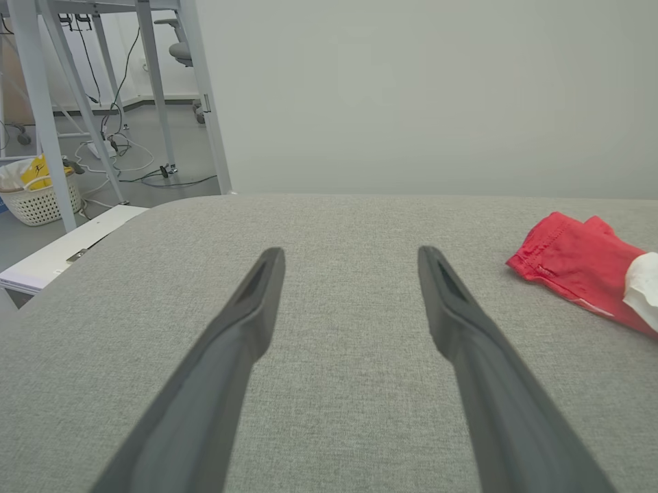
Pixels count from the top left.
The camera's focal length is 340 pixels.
Next: the spot at pixel [107, 181] or the spot at pixel [319, 346], which is closer to the camera? Reply in plain English. The spot at pixel [319, 346] is nearer.
Could you estimate how much farther the spot at pixel [556, 281] is from the camera than the spot at pixel [270, 457] (centimetres)? Roughly is fine. Reply in plain English. Estimated 8cm.
Could you check which is nearer to the camera, the spot at pixel [127, 70] or the spot at pixel [514, 156]? Reply in plain English. The nearer one is the spot at pixel [514, 156].
How far is the spot at pixel [152, 30] from where the picture was taken (centimetres)? Roughly is fine. Reply in plain English. Approximately 126cm.
